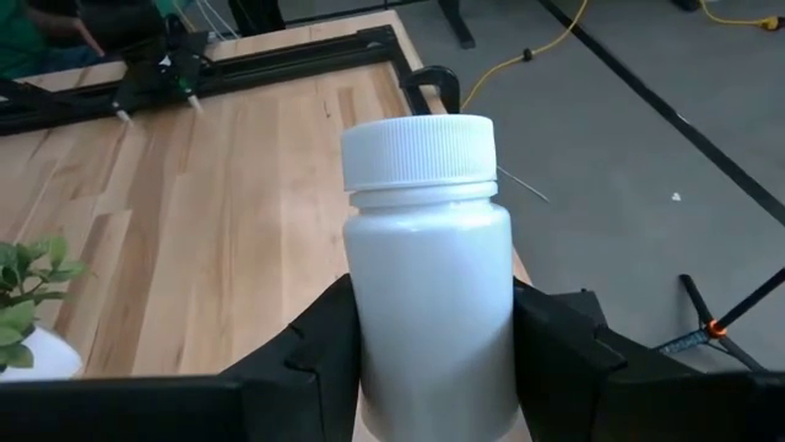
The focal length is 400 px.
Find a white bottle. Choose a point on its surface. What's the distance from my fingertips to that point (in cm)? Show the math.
Where the fingertips would meet: pixel (438, 290), depth: about 10.9 cm
White bottle: pixel (426, 235), depth: about 7.6 cm
Ahead = object depth - fingertip depth = 7.6 - 10.9 = -3.3 cm
Right of the fingertips: about -0.6 cm
Down from the fingertips: about -1.6 cm
Total distance = sqrt(ahead^2 + right^2 + down^2) = sqrt((-3.3)^2 + (-0.6)^2 + (-1.6)^2) = 3.7 cm
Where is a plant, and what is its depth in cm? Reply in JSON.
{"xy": [26, 278], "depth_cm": 29.0}
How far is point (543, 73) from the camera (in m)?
2.009
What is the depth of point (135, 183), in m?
0.495
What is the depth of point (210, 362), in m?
0.336
